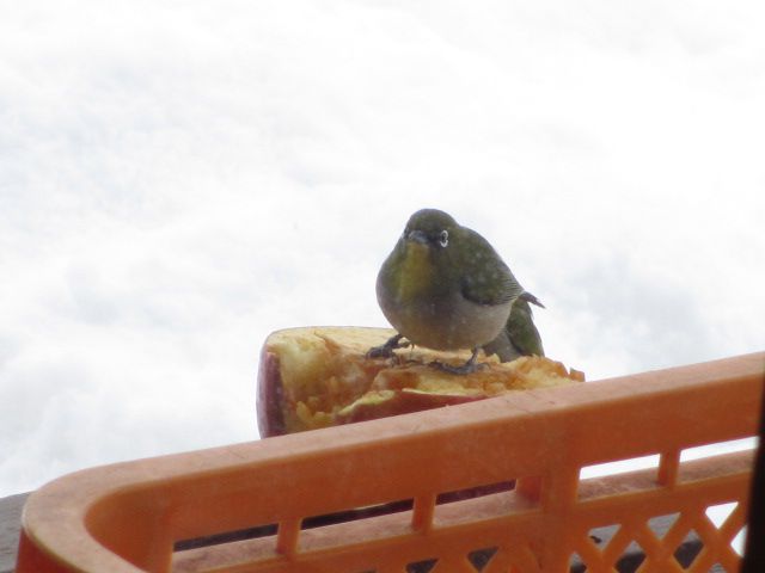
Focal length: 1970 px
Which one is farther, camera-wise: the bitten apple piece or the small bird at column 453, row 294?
small bird
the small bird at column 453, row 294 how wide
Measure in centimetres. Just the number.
4.2
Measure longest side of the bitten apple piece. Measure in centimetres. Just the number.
7.7
